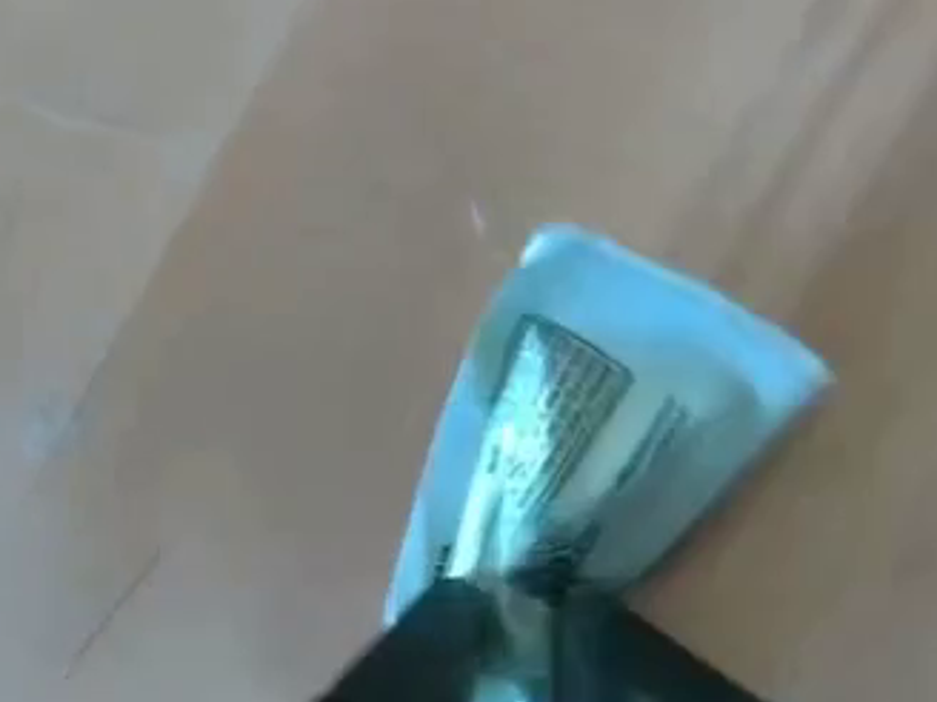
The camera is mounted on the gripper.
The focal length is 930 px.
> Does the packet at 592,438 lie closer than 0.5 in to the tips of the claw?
no
